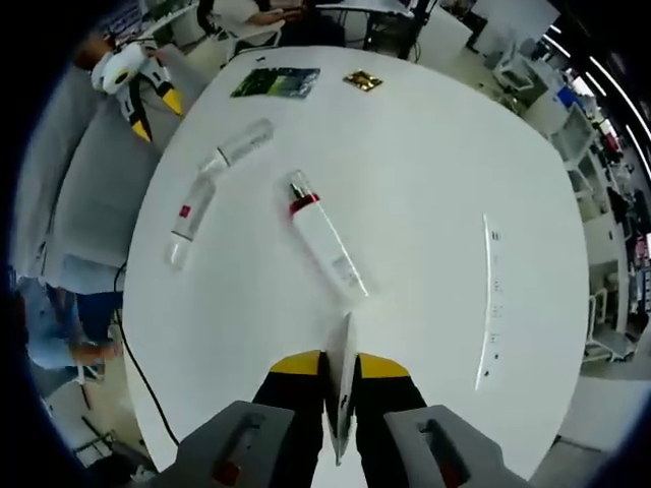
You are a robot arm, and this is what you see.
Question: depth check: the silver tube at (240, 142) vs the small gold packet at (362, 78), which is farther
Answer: the small gold packet

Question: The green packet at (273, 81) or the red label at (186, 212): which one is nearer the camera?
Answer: the red label

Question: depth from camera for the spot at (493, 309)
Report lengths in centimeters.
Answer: 26.7 cm

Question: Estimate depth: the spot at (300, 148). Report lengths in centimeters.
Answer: 27.9 cm

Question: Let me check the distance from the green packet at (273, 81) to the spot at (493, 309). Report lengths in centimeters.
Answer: 56.4 cm

